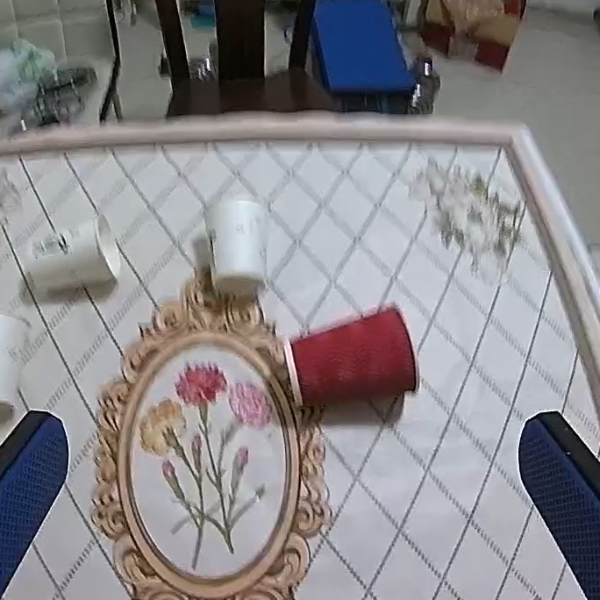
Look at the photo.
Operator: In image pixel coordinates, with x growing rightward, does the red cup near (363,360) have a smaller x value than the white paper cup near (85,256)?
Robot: No.
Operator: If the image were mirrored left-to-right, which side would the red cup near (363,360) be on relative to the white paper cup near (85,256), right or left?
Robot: Left.
